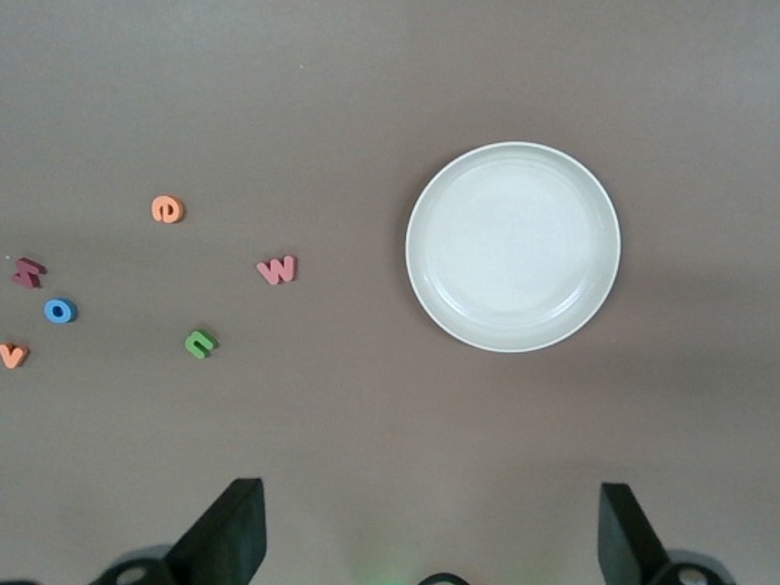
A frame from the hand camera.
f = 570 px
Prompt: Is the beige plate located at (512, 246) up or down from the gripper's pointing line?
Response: up

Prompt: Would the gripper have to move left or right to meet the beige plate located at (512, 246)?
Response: right

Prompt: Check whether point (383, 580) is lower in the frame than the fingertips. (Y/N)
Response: Y

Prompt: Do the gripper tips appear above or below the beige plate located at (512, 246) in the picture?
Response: below

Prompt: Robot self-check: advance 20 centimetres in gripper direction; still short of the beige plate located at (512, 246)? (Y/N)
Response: Y

